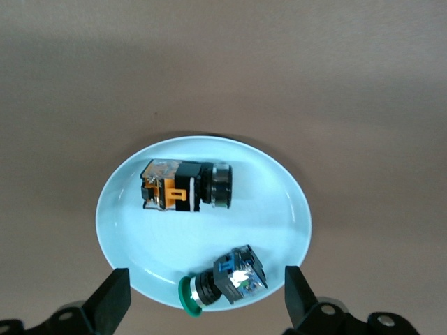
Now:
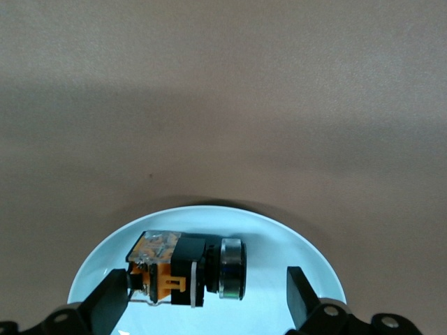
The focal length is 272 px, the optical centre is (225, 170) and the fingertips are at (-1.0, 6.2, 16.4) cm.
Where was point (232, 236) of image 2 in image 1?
[221, 162]
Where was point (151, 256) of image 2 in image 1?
[159, 174]
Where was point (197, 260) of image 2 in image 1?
[194, 176]
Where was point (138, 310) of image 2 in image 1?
[151, 216]
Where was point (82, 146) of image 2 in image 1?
[99, 89]
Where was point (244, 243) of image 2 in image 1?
[231, 167]
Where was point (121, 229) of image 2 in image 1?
[134, 156]
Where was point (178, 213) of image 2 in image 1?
[178, 143]
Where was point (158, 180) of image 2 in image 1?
[161, 117]
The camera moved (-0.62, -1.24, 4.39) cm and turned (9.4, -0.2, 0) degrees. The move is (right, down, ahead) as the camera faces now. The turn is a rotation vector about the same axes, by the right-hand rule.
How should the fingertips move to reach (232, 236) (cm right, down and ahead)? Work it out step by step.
Same point in image 1: (221, 162)
Lens distortion: small
Corrected for the turn = (221, 162) rotated by (-9.4, 0.2, 0) degrees = (222, 207)
Disparity in y = 207 - 236 = -29 px
Pixels from centre = 207 - 170 = 37 px
Depth = (focal length * move down - pixels from centre * move ahead) / disparity = (272 * (-1.24) - 37 * 4.39) / (-29) = (-337.28 - 162.43) / (-29) = -499.71 / (-29) = 17.2 cm
Right of the camera = (x - centre x) * depth / focal length = (232 - 225) * 17.2 / 272 = 0.4 cm
Down from the camera = (y - centre y) * depth / focal length = (236 - 170) * 17.2 / 272 = 4.2 cm
Offset = (right, down, depth) - fingertips = (0.4, 4.2, 17.2) - (-1.0, 6.2, 16.4) = (1.4, -2.0, 0.8) cm
Between the fingers? no
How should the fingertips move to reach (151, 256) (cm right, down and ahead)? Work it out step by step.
Same point in image 1: (159, 174)
Lens distortion: small
Corrected for the turn = (159, 174) rotated by (-9.4, 0.2, 0) degrees = (159, 219)
Disparity in y = 219 - 256 = -37 px
Pixels from centre = 219 - 170 = 49 px
Depth = (focal length * move down - pixels from centre * move ahead) / disparity = (272 * (-1.24) - 49 * 4.39) / (-37) = (-337.28 - 215.11) / (-37) = -552.39 / (-37) = 14.9 cm
Right of the camera = (x - centre x) * depth / focal length = (151 - 225) * 14.9 / 272 = -4.1 cm
Down from the camera = (y - centre y) * depth / focal length = (256 - 170) * 14.9 / 272 = 4.7 cm
Offset = (right, down, depth) - fingertips = (-4.1, 4.7, 14.9) - (-1.0, 6.2, 16.4) = (-3.1, -1.5, -1.5) cm
Between the fingers? maybe
